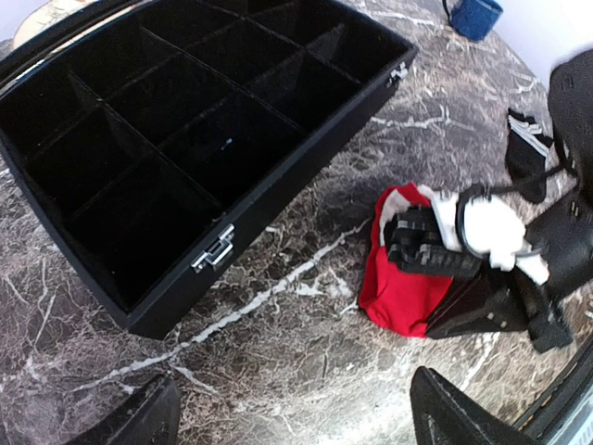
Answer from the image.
In the wrist camera view, aligning the jaws with the black divided box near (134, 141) takes a move of 119 millimeters to the left and 56 millimeters up.
Along where the gripper points, the separation between its tips and the black divided box is 159 millimeters.
The red sock is at a depth of 222 millimeters.
Laterally, the red sock lies away from the gripper tips by 79 millimeters to the right.
